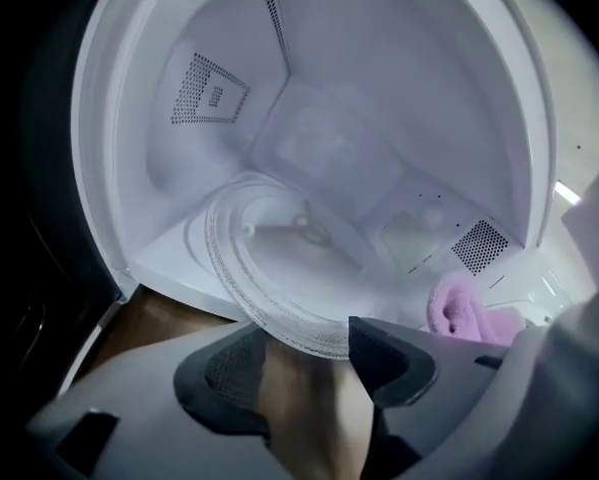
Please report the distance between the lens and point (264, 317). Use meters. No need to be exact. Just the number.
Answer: 0.09
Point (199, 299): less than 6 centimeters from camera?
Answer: no
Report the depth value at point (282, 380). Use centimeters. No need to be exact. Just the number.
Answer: 10
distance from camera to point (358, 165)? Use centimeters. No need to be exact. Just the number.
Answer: 27
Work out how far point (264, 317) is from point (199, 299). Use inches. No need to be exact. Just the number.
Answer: 2
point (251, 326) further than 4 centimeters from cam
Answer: yes
